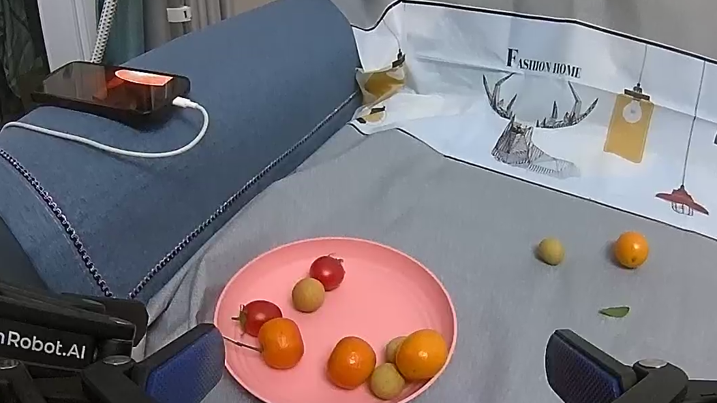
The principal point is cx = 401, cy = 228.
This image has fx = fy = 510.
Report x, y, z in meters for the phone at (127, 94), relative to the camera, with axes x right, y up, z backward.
-0.231, 0.105, -0.404
